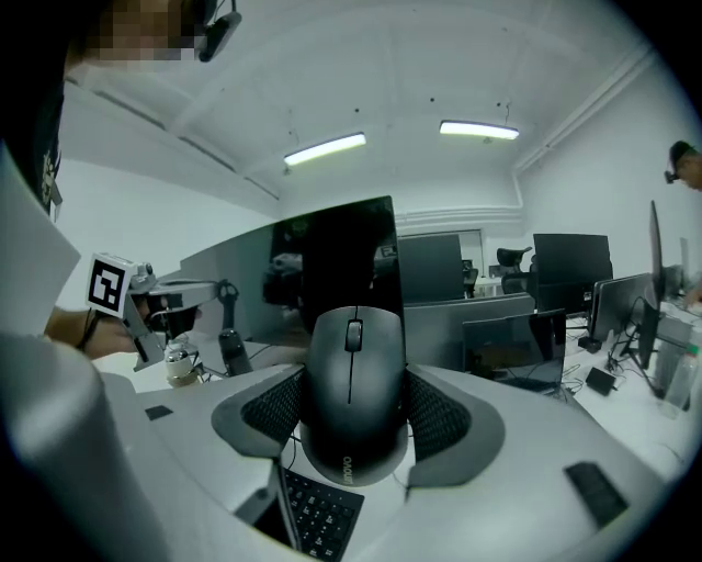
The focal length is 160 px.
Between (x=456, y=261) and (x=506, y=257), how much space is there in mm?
1013

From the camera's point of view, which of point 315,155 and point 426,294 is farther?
point 315,155

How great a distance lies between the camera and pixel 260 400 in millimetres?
65

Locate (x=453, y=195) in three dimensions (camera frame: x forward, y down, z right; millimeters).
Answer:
(2839, -1751, 1982)

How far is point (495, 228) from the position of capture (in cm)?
293.7

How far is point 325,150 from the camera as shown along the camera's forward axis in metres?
1.957

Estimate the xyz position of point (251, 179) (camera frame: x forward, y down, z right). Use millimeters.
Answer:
(2875, -2209, -2213)

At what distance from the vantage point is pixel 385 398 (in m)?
0.071

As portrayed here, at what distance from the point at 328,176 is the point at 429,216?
2.378 m

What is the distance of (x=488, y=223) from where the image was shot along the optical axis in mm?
2920

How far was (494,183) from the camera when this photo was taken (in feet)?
8.334

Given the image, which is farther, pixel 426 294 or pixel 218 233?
pixel 218 233

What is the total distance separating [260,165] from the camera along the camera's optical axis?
7.894 feet

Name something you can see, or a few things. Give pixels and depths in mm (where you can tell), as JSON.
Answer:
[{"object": "keyboard", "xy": [318, 515]}, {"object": "mouse", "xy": [351, 392], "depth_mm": 72}]

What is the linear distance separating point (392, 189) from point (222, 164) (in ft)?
10.861

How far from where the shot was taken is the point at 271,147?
7.406ft

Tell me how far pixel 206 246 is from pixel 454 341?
9.743 ft

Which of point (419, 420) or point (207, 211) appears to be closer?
point (419, 420)
